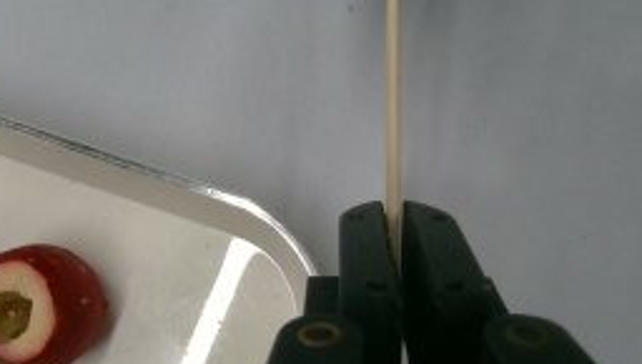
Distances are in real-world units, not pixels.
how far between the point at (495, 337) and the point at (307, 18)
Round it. 10 cm
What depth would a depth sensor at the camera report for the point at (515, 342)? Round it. 7 cm
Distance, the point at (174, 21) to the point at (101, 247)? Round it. 6 cm
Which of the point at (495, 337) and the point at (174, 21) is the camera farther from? the point at (174, 21)
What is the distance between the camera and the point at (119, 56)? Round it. 15 cm
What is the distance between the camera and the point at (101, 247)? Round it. 14 cm
